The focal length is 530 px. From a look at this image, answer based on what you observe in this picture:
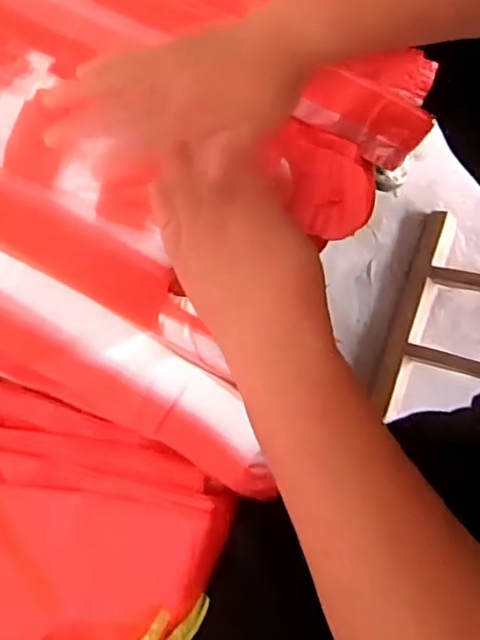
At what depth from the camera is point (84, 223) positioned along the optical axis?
384 mm

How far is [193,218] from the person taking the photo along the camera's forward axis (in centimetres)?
35.4

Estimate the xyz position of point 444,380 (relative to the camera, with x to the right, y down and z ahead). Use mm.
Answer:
(261, 57, 862)

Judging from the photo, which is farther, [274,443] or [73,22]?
[73,22]

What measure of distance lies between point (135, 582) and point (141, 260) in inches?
7.84

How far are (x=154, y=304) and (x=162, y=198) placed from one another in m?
0.08

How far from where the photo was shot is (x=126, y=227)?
38.8 centimetres

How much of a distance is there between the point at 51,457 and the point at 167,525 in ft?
0.28

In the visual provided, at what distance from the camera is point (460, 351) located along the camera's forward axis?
3.094 feet

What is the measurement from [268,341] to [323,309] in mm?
41

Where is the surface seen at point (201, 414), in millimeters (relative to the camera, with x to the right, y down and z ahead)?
(-31, 55, 397)

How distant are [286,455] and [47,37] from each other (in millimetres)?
340

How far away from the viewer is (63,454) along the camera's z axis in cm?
39.4

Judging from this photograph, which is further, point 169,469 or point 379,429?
point 169,469

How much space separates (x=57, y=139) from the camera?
0.963ft

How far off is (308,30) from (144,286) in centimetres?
22.2

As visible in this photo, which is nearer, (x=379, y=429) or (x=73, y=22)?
(x=379, y=429)

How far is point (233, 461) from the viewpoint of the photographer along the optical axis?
403 mm

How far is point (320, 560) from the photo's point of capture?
33.8 cm

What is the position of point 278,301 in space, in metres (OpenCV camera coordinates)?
(0.019, -0.016, 0.344)

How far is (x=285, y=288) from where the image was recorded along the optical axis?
0.35m
